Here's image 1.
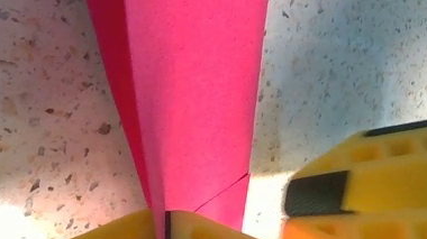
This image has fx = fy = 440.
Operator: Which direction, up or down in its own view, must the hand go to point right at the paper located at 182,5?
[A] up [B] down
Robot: A
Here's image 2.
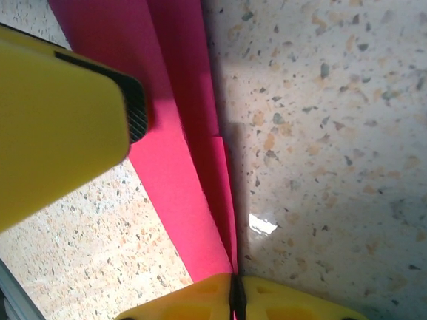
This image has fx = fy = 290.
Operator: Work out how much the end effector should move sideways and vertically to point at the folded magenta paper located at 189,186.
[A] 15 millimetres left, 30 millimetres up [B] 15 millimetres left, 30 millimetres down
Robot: A
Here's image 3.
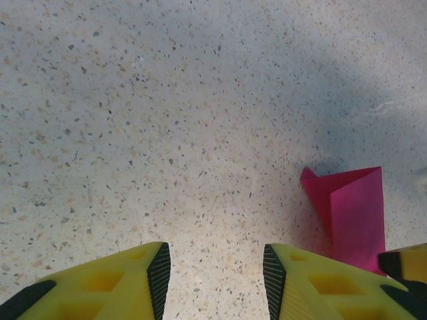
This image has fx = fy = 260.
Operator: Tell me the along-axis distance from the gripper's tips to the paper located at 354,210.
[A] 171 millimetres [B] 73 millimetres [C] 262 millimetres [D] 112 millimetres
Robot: D
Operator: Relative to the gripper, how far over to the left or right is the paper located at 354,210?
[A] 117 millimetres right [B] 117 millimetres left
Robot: A
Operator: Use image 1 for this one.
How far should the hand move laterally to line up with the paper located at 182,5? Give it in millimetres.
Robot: 4 millimetres right.
